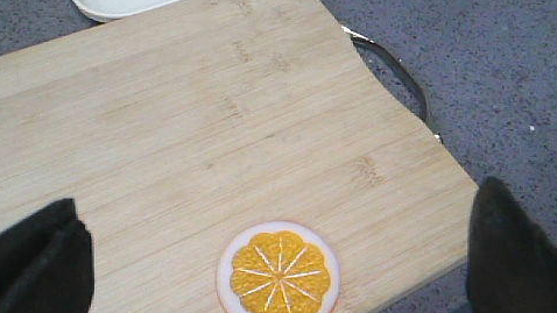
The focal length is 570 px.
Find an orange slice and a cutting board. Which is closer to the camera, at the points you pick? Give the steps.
Orange slice: pixel (279, 274), depth: about 27.4 cm
Cutting board: pixel (202, 118), depth: about 33.3 cm
Compare the depths: 27.4 < 33.3
Closer to the camera: orange slice
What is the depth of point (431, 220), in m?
0.298
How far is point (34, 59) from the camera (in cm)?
35.4
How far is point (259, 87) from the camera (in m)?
0.349
